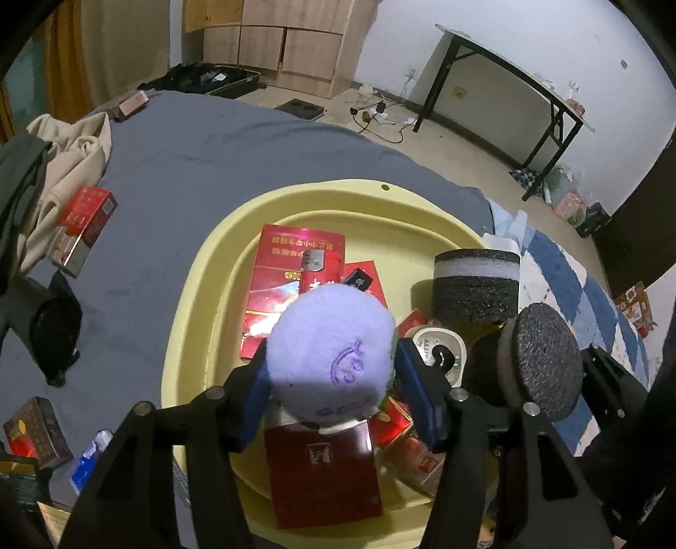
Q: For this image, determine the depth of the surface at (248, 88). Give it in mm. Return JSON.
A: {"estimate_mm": 1219}
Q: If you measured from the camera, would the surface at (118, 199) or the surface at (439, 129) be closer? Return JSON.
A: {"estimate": "surface at (118, 199)"}
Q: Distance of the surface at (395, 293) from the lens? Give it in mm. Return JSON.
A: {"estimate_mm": 205}
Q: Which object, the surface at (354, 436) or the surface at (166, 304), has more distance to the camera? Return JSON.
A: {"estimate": "surface at (166, 304)"}
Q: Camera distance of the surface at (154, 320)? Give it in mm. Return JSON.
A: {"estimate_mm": 161}
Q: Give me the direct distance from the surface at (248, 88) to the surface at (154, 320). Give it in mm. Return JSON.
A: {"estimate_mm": 1641}
